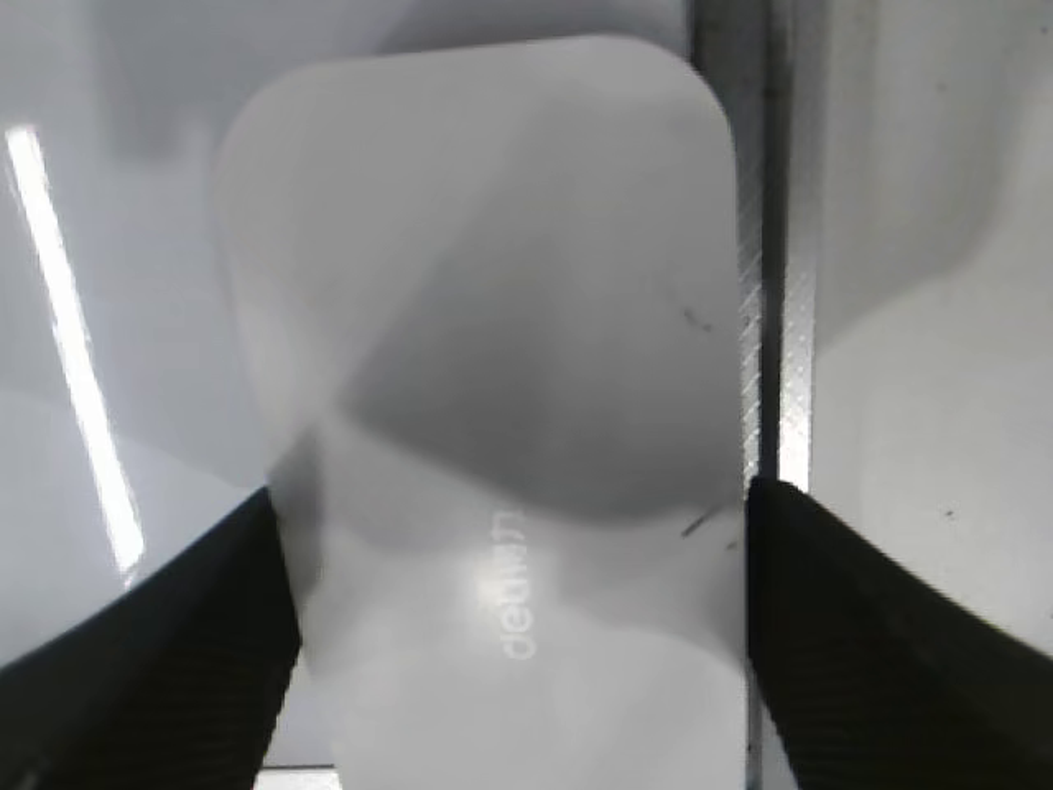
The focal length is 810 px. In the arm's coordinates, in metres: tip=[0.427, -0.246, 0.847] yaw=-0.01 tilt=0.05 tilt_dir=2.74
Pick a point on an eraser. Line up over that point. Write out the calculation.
Eraser: pixel (492, 413)
Spot straight below the gripper: (522, 534)
Error right in the picture ≈ -0.003 m
Error up in the picture ≈ 0.025 m
Picture right, in the arm's axes = (cos(yaw), sin(yaw)) = (cos(-0.01), sin(-0.01)) = (1.000, -0.010)
Picture up, in the arm's axes = (-sin(yaw), cos(yaw)) = (0.010, 1.000)
Move = error right × picture right + error up × picture up = -0.003 × (1.000, -0.010) + 0.025 × (0.010, 1.000) = (-0.003, 0.025) m
New position = tip + move = (0.427, -0.246) + (-0.003, 0.025) = (0.424, -0.221) m
Distance to move = √((-0.003)² + 0.025²) = 0.025 m
Lined up before the move (within 0.02 m)? 0.025 ≥ 0.02, so no
